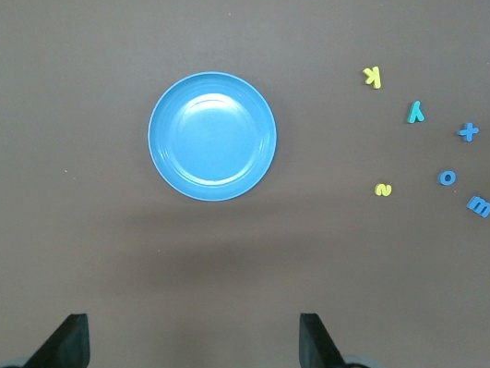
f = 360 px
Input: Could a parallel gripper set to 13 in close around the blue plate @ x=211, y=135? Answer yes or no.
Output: yes
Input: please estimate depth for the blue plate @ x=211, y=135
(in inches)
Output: roughly 22.3 in
